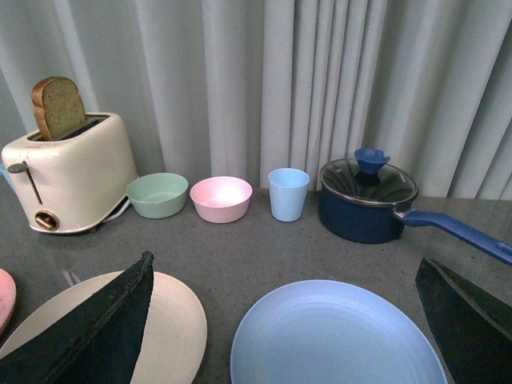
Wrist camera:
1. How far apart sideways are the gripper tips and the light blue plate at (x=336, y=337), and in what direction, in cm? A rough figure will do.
About 9cm to the right.
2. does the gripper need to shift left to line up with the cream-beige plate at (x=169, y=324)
Yep
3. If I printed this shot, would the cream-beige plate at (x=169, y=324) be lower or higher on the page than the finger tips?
The cream-beige plate at (x=169, y=324) is lower in the shot.
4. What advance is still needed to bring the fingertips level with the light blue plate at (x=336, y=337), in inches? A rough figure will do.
Roughly 7in.
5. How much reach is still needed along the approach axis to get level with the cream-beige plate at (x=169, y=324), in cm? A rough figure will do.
The cream-beige plate at (x=169, y=324) is 18cm ahead.
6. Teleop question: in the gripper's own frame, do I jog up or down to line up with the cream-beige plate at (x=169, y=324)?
Move the gripper down.
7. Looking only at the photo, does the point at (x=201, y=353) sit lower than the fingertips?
Yep.
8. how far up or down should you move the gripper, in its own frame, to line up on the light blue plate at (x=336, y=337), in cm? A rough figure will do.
You'd move 27cm down.
